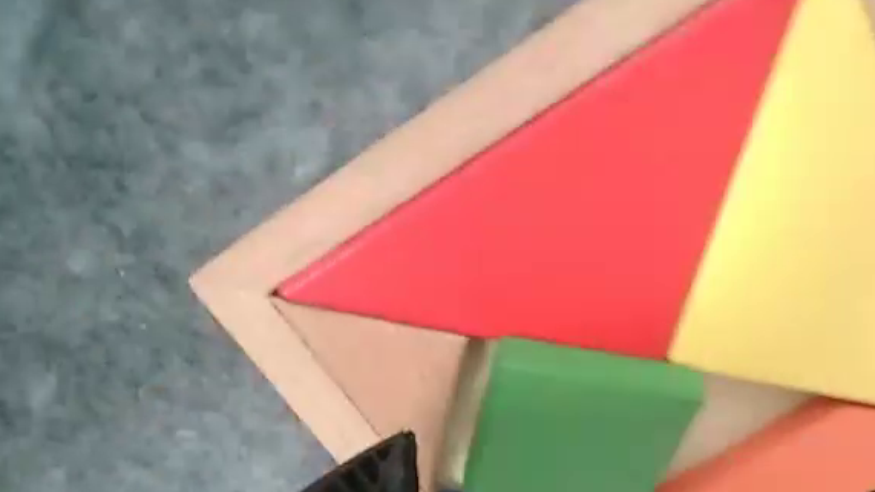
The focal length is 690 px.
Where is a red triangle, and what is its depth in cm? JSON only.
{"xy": [566, 236], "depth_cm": 12.0}
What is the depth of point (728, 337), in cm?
12.6
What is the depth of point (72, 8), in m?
0.118
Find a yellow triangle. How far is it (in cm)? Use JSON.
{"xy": [820, 293], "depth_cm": 12.2}
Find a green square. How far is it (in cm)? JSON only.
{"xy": [578, 431], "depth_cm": 13.2}
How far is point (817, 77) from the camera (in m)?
0.108
